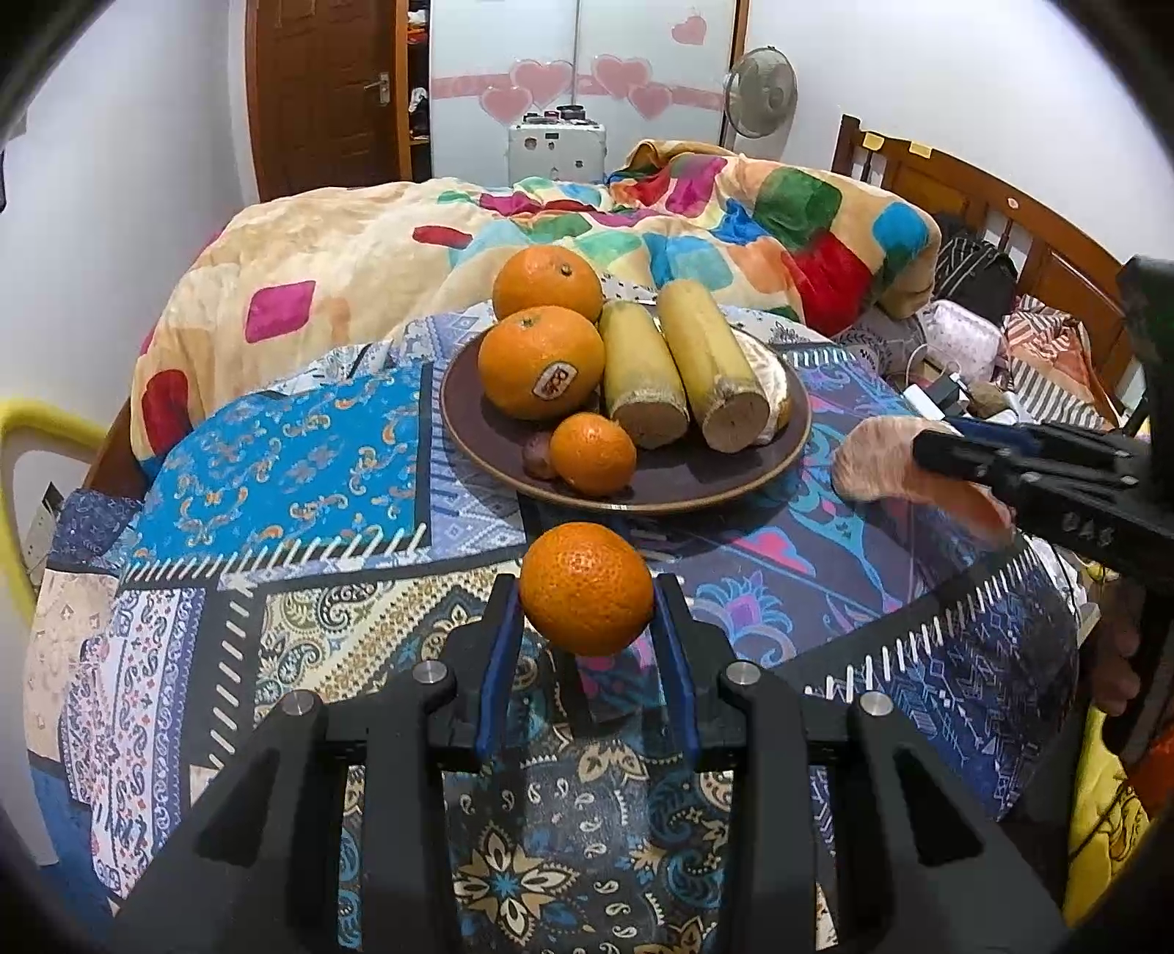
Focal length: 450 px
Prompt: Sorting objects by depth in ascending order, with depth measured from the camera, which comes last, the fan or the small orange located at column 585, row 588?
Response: the fan

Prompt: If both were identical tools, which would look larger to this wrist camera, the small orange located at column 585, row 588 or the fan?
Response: the small orange

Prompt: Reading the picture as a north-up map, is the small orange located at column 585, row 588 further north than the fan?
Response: no

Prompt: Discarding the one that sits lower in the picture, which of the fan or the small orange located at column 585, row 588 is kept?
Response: the fan

